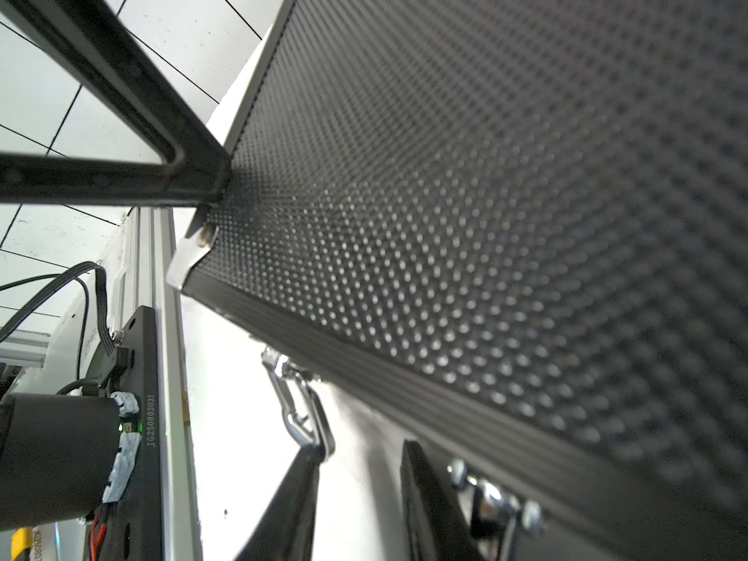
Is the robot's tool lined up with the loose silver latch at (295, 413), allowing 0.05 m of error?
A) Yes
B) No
A) Yes
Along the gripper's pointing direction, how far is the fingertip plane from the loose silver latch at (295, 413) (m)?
0.016 m
